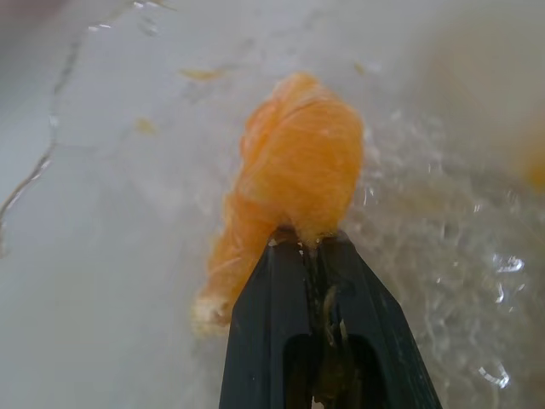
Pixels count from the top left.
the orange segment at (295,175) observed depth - 8.5 cm
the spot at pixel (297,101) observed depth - 9.0 cm
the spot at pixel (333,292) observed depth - 6.8 cm
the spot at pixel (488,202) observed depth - 9.7 cm
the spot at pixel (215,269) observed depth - 9.9 cm
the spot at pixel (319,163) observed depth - 8.6 cm
